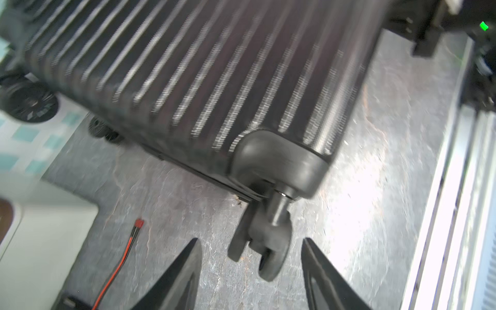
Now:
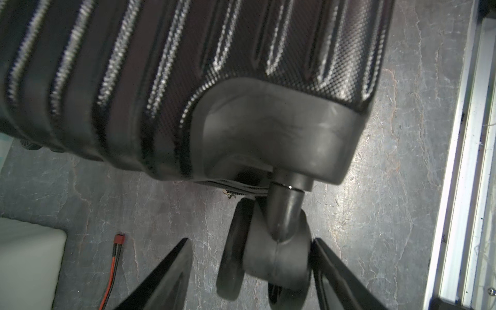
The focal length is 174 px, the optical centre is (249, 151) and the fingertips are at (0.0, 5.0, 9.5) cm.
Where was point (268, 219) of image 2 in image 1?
[267, 211]
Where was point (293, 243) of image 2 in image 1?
[280, 227]
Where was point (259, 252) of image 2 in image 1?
[258, 226]
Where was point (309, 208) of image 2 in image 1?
[300, 232]
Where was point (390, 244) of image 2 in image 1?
[366, 280]
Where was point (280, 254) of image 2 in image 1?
[271, 231]
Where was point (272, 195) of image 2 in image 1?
[272, 197]
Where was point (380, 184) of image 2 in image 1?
[364, 224]
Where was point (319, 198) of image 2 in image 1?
[310, 225]
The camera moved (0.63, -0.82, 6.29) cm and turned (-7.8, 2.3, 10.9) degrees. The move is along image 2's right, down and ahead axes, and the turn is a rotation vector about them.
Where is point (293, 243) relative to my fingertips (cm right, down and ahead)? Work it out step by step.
Match in image 1: (280, 227)
Lens distortion: small
Without the rotation = (280, 227) rotated by (7.8, -2.3, -10.9) degrees = (283, 194)
Parallax in y = 194 - 243 = -49 px
Pixels from centre = 194 - 151 = 43 px
Depth = (focal length * move down - pixels from centre * move ahead) / parallax = (174 * (-0.82) - 43 * 6.29) / (-49) = (-142.68 - 270.47) / (-49) = -413.15 / (-49) = 8.4 cm
Right of the camera: about 2.1 cm
Down from the camera: about 4.2 cm
From the fingertips = (right, down, depth) - fingertips = (2.1, 4.2, 8.4) - (0.0, 5.0, 9.5) = (2.1, -0.8, -1.1) cm
Is that point where the fingertips would close? maybe
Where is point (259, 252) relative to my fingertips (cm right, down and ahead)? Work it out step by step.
Match in image 1: (258, 226)
Lens distortion: small
Without the rotation = (258, 226) rotated by (7.8, -2.3, -10.9) degrees = (262, 197)
Parallax in y = 197 - 252 = -55 px
Pixels from centre = 197 - 151 = 46 px
Depth = (focal length * move down - pixels from centre * move ahead) / parallax = (174 * (-0.82) - 46 * 6.29) / (-55) = (-142.68 - 289.34) / (-55) = -432.02 / (-55) = 7.9 cm
Right of the camera: about 0.5 cm
Down from the camera: about 4.3 cm
From the fingertips = (right, down, depth) - fingertips = (0.5, 4.3, 7.9) - (0.0, 5.0, 9.5) = (0.5, -0.7, -1.6) cm
Is that point where the fingertips would close? maybe
